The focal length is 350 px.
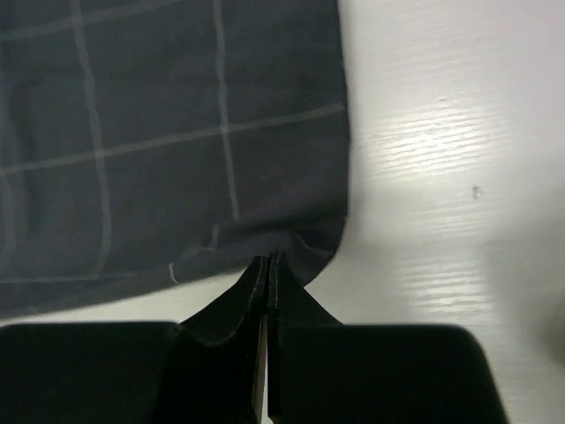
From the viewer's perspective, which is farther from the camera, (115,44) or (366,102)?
(115,44)

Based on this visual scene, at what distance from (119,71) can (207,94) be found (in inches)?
2.61

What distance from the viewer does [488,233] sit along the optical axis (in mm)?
180

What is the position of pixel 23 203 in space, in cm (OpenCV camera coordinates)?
(-19.0, -0.8, 25.2)

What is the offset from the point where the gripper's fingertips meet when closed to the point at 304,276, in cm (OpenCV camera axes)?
(1.7, 1.6, 5.1)

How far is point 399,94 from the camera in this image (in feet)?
0.611

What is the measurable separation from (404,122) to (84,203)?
0.704 ft

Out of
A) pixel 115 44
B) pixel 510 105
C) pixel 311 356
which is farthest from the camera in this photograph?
pixel 115 44

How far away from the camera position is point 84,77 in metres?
0.232

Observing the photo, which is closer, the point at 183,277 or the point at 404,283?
the point at 404,283

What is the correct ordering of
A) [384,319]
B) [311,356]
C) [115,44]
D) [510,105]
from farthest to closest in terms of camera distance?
[115,44] > [384,319] > [510,105] > [311,356]

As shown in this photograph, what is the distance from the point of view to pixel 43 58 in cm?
23.9

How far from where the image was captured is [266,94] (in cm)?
19.8

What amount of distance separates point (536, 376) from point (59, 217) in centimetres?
30.9

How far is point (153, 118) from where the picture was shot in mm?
220

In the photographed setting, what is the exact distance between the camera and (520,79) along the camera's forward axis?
0.170 metres

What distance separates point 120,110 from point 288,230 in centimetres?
13.6

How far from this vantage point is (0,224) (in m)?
0.256

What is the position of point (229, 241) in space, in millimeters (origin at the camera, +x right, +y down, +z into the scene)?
(-33, 16, 213)

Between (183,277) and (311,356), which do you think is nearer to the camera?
(311,356)

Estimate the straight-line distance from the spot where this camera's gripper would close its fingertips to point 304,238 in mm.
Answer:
57

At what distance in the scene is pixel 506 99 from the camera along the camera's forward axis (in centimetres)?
17.3

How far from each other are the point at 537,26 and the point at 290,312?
186mm

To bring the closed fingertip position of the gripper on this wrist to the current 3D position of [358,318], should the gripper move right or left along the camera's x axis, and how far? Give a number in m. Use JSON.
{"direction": "right", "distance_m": 0.048}

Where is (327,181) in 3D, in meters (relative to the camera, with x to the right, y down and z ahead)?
(0.024, -0.018, 0.193)

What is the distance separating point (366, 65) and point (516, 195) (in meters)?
0.103

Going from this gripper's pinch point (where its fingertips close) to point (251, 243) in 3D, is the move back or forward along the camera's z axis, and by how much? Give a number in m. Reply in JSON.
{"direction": "forward", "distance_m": 0.058}
